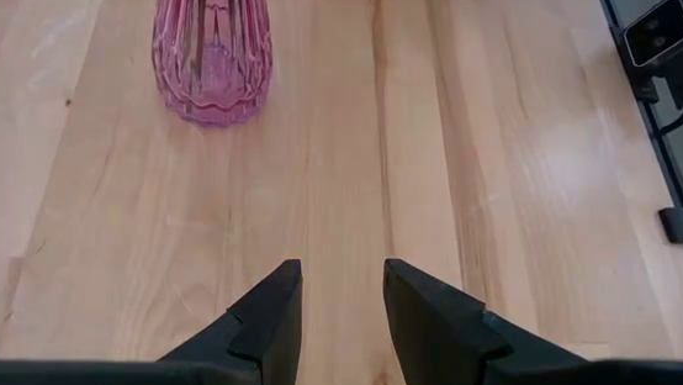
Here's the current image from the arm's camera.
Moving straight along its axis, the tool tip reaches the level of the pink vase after 4.7in.
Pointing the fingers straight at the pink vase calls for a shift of 2.2in to the left and 2.7in up.
